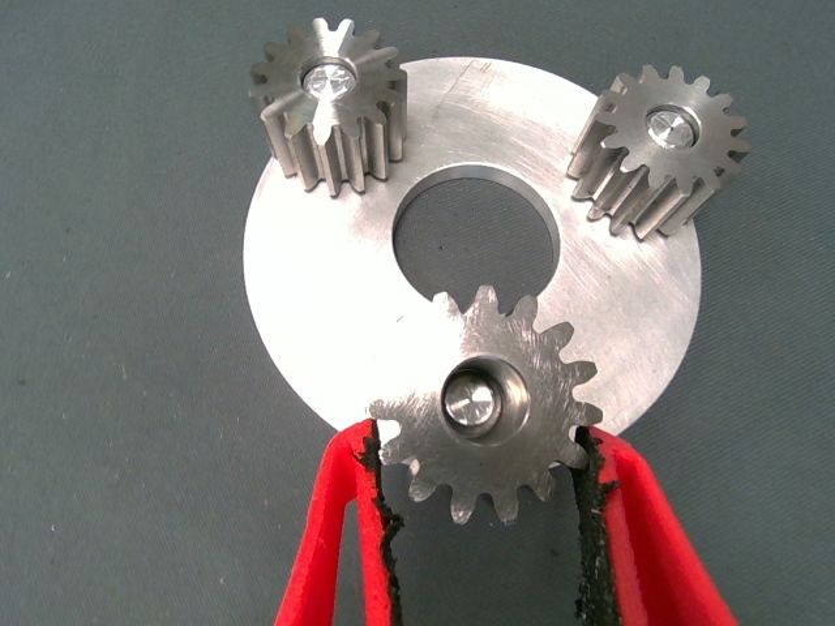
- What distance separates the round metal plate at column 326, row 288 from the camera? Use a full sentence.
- The round metal plate at column 326, row 288 lies at roughly 141 millimeters from the camera.
